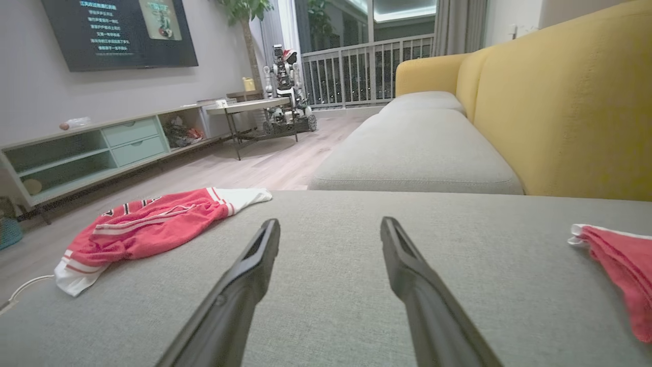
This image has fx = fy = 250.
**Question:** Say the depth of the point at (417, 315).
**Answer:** I'd say 70 mm.

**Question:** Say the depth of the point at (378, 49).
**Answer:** I'd say 3600 mm.

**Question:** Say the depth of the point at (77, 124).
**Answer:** I'd say 1737 mm.

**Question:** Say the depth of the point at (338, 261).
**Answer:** I'd say 309 mm.

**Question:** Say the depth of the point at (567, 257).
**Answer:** I'd say 270 mm.

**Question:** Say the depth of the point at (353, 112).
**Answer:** I'd say 3977 mm.

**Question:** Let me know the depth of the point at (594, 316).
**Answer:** Somewhere near 206 mm.

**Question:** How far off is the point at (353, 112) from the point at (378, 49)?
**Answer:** 934 mm or so.

